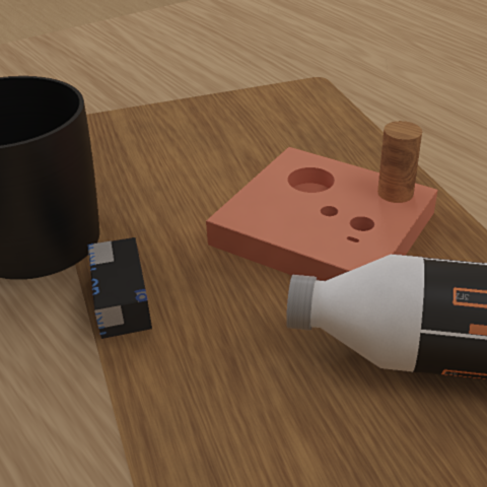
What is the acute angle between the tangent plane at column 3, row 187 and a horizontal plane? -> 88 degrees.
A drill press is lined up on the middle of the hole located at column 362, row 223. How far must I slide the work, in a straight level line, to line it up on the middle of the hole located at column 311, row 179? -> 6.4 cm.
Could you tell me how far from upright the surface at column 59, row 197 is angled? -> 3 degrees.
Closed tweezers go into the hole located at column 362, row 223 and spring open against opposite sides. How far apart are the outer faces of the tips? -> 1.7 cm.
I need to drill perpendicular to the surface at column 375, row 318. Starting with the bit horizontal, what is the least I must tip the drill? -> 30 degrees.
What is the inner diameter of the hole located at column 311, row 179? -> 3.5 cm.
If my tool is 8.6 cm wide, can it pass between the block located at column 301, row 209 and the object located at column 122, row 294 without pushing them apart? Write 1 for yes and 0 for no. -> 0
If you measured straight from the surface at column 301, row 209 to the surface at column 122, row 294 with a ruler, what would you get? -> 14.0 cm.
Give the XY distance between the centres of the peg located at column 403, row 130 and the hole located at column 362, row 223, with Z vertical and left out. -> 4.7 cm.
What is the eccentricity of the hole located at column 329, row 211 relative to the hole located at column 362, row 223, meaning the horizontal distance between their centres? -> 2.6 cm.
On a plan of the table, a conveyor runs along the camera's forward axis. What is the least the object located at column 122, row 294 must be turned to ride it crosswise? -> 77 degrees.
